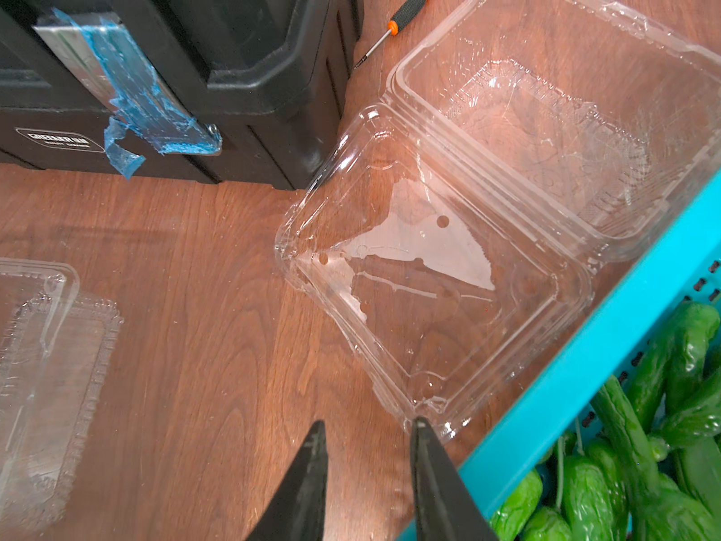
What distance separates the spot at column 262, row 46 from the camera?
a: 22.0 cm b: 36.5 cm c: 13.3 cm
c
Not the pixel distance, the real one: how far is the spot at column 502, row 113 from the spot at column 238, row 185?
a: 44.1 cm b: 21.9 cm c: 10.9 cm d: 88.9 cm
b
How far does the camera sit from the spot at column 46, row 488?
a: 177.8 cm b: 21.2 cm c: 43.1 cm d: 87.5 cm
b
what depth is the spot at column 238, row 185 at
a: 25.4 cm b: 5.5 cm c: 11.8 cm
a
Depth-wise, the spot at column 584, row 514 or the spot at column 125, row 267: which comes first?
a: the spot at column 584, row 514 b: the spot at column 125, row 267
a
